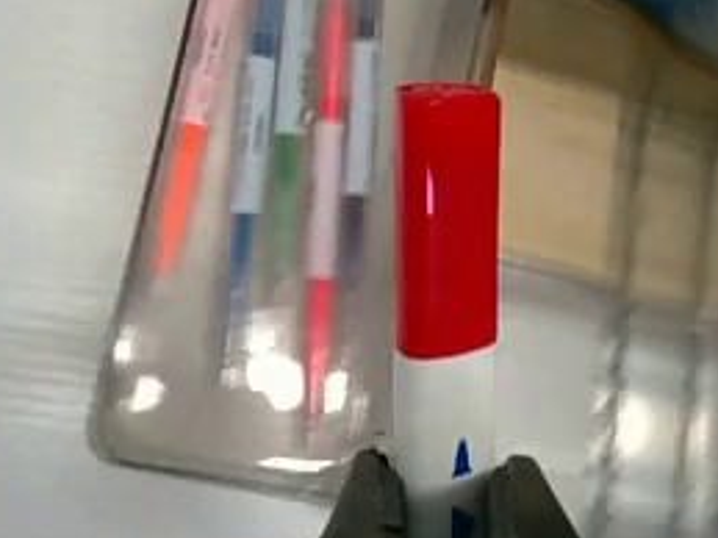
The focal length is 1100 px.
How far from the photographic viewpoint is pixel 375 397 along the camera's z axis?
1.135ft

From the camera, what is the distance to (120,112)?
34.1 cm

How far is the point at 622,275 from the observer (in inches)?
14.53

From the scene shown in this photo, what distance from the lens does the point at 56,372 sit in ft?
1.087

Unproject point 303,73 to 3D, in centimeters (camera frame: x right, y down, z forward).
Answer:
(-1.7, -6.1, 34.8)

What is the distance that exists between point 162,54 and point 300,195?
60mm

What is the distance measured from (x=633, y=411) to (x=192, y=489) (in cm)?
14.9

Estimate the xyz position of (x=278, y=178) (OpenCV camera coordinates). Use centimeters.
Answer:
(-2.4, -2.8, 34.4)

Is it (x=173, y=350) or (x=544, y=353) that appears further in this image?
(x=544, y=353)

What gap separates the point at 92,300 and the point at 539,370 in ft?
0.469

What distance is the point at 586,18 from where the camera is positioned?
31.4 cm

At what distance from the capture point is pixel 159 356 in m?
0.336

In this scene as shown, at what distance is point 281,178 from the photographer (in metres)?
0.344

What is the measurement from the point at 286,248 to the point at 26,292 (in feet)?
0.254

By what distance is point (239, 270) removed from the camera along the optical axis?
34.1 centimetres

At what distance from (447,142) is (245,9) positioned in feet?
0.801

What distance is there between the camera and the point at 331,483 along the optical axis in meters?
0.342

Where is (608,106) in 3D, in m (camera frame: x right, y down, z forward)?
(0.086, -0.056, 0.370)

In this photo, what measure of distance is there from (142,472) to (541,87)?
178 mm
